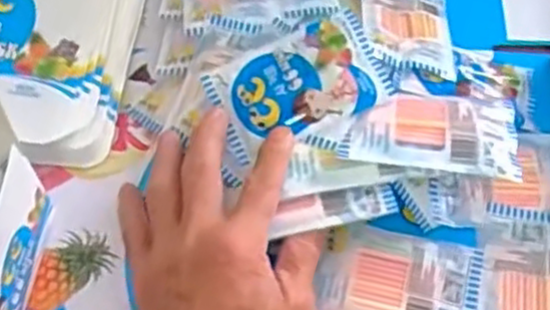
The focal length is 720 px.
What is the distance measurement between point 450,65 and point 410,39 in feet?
0.103

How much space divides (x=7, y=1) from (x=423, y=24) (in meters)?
0.275

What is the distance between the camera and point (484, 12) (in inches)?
21.19

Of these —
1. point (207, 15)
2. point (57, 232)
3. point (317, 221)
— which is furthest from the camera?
point (207, 15)

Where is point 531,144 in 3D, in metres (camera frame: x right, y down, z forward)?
(0.166, -0.007, 0.466)

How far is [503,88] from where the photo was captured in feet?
1.589

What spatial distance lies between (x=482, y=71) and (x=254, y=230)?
212 millimetres

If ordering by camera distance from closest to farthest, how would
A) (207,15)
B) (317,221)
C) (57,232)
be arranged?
1. (317,221)
2. (57,232)
3. (207,15)

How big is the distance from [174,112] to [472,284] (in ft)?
0.699

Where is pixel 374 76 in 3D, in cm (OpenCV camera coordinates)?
(6.0, -4.7, 43.7)

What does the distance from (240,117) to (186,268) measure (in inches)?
4.29

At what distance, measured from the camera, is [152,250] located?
0.394m

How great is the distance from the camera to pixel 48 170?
46.0 cm

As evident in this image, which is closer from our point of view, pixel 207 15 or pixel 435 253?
pixel 435 253

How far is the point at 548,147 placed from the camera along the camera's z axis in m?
0.468

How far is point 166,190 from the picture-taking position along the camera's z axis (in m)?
0.403

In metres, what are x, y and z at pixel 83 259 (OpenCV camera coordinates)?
(-0.114, 0.062, 0.433)

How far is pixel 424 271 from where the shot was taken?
1.397 ft

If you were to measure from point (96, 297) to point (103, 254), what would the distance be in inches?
1.07

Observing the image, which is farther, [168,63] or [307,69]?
[168,63]

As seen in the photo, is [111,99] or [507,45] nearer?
[111,99]

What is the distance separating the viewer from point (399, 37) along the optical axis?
478 mm

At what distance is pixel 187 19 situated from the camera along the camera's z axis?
1.613 ft
